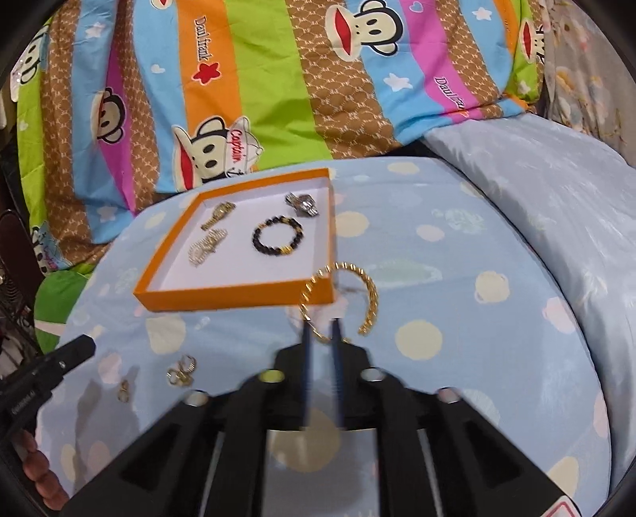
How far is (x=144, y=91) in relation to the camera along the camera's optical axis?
15.28 inches

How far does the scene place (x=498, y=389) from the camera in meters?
0.121

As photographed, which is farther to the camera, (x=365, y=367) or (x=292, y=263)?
(x=292, y=263)

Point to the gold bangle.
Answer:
(342, 302)

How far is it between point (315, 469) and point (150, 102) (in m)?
0.738

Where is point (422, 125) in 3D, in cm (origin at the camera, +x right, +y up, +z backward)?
(20.0, 27.6, -39.0)

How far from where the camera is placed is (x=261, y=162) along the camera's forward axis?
0.469 meters

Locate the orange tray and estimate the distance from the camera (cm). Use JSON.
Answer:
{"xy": [234, 296], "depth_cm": 19.4}

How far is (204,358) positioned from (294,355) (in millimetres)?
132

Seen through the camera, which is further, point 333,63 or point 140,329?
point 333,63

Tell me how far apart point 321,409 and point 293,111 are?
0.519 metres

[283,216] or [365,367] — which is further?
[283,216]

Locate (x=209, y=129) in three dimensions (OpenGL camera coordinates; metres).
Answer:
(-0.242, 0.305, -0.443)

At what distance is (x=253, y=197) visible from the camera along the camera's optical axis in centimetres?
35.2

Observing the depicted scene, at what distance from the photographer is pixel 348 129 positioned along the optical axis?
42.1 cm

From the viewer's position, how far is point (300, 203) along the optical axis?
0.289 metres

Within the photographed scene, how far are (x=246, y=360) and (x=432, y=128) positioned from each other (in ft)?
1.590

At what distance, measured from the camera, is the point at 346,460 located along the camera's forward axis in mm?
115

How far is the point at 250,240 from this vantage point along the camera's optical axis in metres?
0.283
